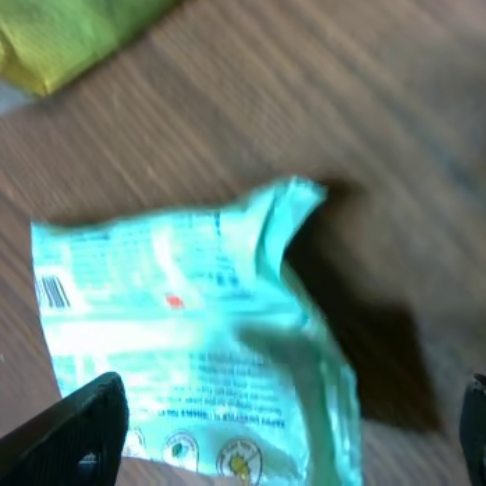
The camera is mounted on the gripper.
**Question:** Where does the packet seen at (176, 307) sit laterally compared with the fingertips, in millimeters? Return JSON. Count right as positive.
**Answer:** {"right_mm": -30}

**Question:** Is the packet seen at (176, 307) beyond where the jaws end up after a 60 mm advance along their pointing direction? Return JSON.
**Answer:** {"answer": false}

